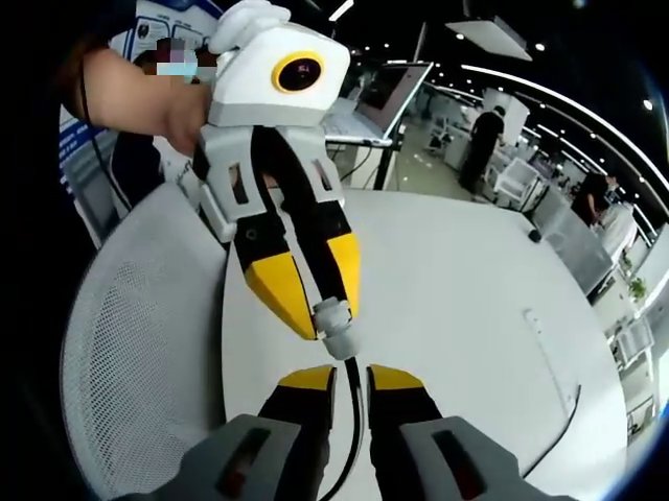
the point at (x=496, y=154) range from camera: 240 centimetres
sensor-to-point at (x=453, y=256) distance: 45 centimetres
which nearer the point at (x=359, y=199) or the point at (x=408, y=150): The point at (x=359, y=199)
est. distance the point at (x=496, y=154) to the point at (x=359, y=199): 317 centimetres
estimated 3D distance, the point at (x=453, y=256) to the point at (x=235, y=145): 47 centimetres
